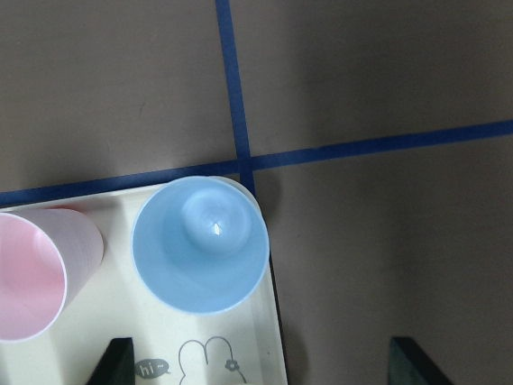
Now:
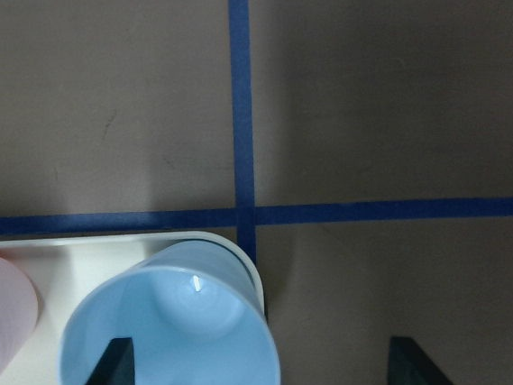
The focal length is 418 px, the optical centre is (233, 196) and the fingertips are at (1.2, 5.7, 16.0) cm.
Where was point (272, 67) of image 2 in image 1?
[252, 55]
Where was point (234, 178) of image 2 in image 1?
[234, 137]
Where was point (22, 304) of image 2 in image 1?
[93, 240]
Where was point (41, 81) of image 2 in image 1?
[91, 83]
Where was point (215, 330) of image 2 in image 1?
[231, 247]
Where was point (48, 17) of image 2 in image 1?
[92, 37]
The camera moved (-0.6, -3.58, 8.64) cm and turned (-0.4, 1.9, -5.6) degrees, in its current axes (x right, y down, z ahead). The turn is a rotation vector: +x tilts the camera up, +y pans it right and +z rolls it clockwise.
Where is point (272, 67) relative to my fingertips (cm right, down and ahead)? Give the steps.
Match in image 1: (252, 55)
Lens distortion: small
Without the rotation = (252, 55) rotated by (0.4, -1.9, 5.6) degrees = (252, 54)
Disparity in x = 252 - 272 = -20 px
Pixels from centre = 252 - 233 = 19 px
Depth = (focal length * move right - pixels from centre * move ahead) / disparity = (418 * (-0.6) - 19 * 8.64) / (-20) = (-250.8 - 164.16) / (-20) = -414.96 / (-20) = 20.7 cm
Right of the camera = (x - centre x) * depth / focal length = (272 - 233) * 20.7 / 418 = 1.9 cm
Down from the camera = (y - centre y) * depth / focal length = (67 - 196) * 20.7 / 418 = -6.4 cm
Offset = (right, down, depth) - fingertips = (1.9, -6.4, 20.7) - (1.2, 5.7, 16.0) = (0.7, -12.1, 4.7) cm
Between the fingers? no
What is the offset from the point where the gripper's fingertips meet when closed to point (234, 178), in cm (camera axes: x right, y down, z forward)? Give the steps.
Match in image 1: (234, 137)
Lens distortion: small
Without the rotation = (234, 137) rotated by (0.4, -1.9, 5.6) degrees = (226, 134)
Disparity in y = 134 - 178 = -44 px
Pixels from centre = 134 - 196 = -62 px
Depth = (focal length * move down - pixels from centre * move ahead) / disparity = (418 * (-3.58) - (-62) * 8.64) / (-44) = (-1496.44 - (-535.68)) / (-44) = -960.76 / (-44) = 21.8 cm
Right of the camera = (x - centre x) * depth / focal length = (234 - 233) * 21.8 / 418 = 0.1 cm
Down from the camera = (y - centre y) * depth / focal length = (178 - 196) * 21.8 / 418 = -0.9 cm
Offset = (right, down, depth) - fingertips = (0.1, -0.9, 21.8) - (1.2, 5.7, 16.0) = (-1.1, -6.6, 5.8) cm
Between the fingers? no
